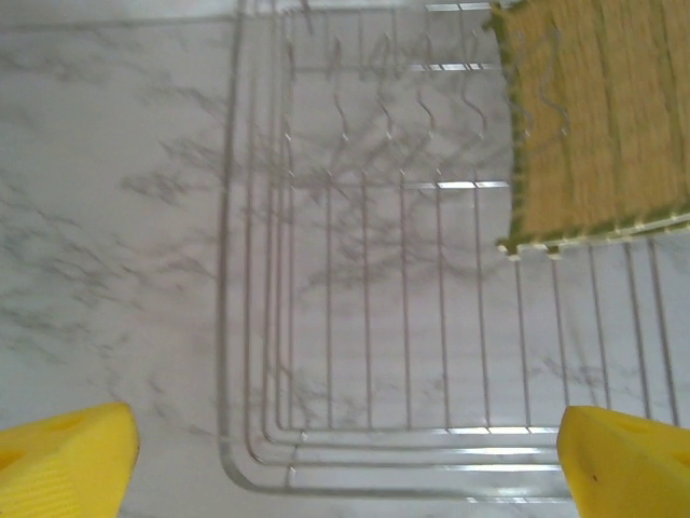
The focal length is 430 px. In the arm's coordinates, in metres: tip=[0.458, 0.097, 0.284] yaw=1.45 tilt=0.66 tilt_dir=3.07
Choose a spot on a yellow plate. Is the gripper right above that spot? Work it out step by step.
Yellow plate: at (598, 119)
Spot straight below the gripper: (360, 378)
Error right in the picture ≈ 0.163 m
Error up in the picture ≈ 0.175 m
Picture right, in the arm's axes = (cos(yaw), sin(yaw)) = (cos(1.45), sin(1.45)) = (0.121, 0.993)
Picture up, in the arm's axes = (-sin(yaw), cos(yaw)) = (-0.993, 0.121)
Move = error right × picture right + error up × picture up = 0.163 × (0.121, 0.993) + 0.175 × (-0.993, 0.121) = (-0.154, 0.183) m
Target = tip + move = (0.458, 0.097) + (-0.154, 0.183) = (0.304, 0.280) m
Distance to move = √((-0.154)² + 0.183²) = 0.239 m
Lined up (within 0.02 m)? 0.239 ≥ 0.02, so no
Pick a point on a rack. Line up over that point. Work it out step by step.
Rack: at (356, 324)
Spot straight below the gripper: (360, 378)
Error right in the picture ≈ -0.003 m
Error up in the picture ≈ 0.044 m
Picture right, in the arm's axes = (cos(yaw), sin(yaw)) = (cos(1.45), sin(1.45)) = (0.121, 0.993)
Picture up, in the arm's axes = (-sin(yaw), cos(yaw)) = (-0.993, 0.121)
Move = error right × picture right + error up × picture up = -0.003 × (0.121, 0.993) + 0.044 × (-0.993, 0.121) = (-0.044, 0.002) m
Target = tip + move = (0.458, 0.097) + (-0.044, 0.002) = (0.414, 0.099) m
Distance to move = √((-0.044)² + 0.002²) = 0.044 m
Already lined up (within 0.02 m)? 0.044 ≥ 0.02, so no
